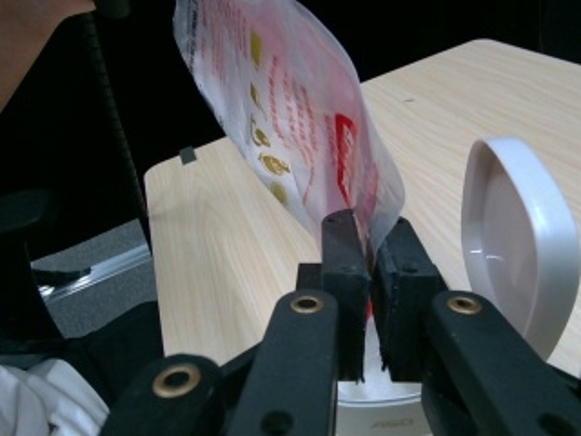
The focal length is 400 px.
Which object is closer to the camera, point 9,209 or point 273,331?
point 273,331

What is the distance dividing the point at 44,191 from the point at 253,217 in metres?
0.25

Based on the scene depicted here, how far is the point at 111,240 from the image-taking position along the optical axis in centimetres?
152.4

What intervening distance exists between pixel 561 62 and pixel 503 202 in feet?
1.66

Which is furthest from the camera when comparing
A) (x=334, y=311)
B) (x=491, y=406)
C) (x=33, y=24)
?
(x=33, y=24)

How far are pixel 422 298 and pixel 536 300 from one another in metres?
0.06

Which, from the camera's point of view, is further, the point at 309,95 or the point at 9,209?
the point at 9,209

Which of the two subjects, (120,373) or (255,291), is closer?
(255,291)

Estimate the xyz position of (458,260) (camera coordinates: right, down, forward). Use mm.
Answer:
(140, 36, 316)

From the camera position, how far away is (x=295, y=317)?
6.6cm

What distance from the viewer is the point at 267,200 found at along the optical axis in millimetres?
450

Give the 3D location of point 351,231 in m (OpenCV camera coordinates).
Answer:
(0.015, 0.003, 0.097)

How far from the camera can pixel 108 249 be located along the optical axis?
1.49 meters

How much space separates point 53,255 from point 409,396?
1.69m

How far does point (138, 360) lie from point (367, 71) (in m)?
1.25

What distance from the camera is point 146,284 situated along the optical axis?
1.32 metres

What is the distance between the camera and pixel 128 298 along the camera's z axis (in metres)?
1.29

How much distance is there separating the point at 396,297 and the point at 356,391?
9.8 cm

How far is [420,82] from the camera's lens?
1.878 ft

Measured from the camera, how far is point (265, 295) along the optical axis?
0.35 meters

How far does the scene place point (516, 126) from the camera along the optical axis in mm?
431

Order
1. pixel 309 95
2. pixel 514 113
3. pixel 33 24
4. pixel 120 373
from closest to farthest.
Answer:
pixel 309 95, pixel 33 24, pixel 120 373, pixel 514 113

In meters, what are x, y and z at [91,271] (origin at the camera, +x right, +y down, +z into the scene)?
(-0.679, 0.184, 1.423)
